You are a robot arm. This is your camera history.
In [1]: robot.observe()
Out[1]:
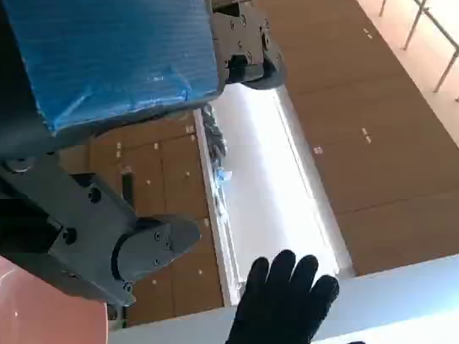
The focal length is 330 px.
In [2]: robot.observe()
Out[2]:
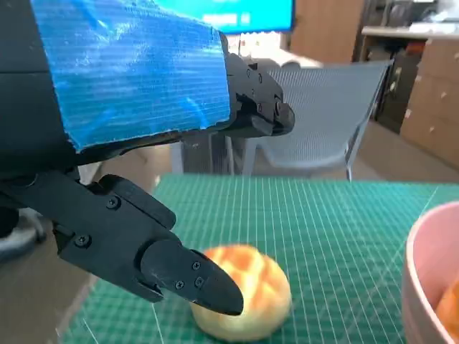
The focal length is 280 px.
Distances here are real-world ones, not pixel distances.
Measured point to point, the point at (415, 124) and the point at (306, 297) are 2.6 m apart.
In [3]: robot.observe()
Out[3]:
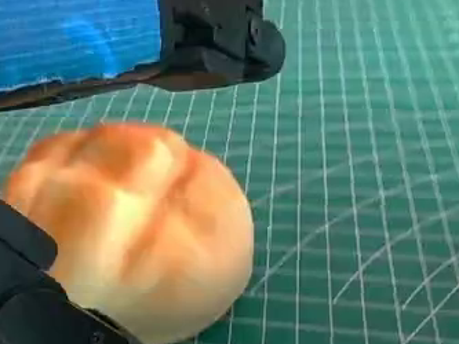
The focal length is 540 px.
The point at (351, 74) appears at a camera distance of 0.3 m.
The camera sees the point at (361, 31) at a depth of 0.3 m.
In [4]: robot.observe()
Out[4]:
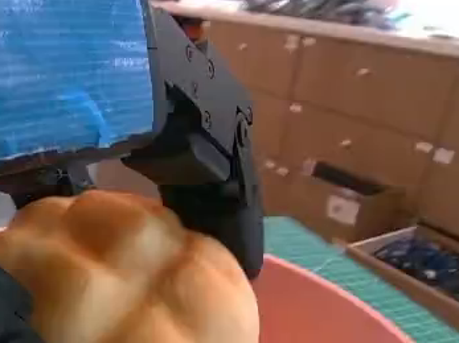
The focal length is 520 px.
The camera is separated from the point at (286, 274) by 0.2 m.
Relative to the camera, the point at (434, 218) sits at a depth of 1.9 m.
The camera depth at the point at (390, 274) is 1.5 m.
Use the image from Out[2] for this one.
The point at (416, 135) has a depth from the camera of 2.3 m.
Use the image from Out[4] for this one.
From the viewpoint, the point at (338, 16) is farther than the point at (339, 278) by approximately 2.1 m.
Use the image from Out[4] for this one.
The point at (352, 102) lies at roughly 2.1 m from the camera.
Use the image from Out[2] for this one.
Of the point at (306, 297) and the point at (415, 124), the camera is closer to the point at (306, 297).
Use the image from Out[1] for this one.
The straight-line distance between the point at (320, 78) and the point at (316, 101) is 0.3 m.
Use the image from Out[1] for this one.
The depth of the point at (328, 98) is 2.6 m.
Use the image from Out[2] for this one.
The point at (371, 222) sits 0.3 m from the camera.
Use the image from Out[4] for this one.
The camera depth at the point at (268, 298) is 0.2 m.
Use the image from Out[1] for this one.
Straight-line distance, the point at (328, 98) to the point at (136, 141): 1.5 m.
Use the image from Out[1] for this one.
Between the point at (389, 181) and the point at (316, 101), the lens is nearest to the point at (389, 181).
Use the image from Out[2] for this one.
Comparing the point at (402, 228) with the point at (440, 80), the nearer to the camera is the point at (402, 228).
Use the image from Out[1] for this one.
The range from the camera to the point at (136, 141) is 2.4 m.
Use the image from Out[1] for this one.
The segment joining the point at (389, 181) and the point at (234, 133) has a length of 1.3 m.
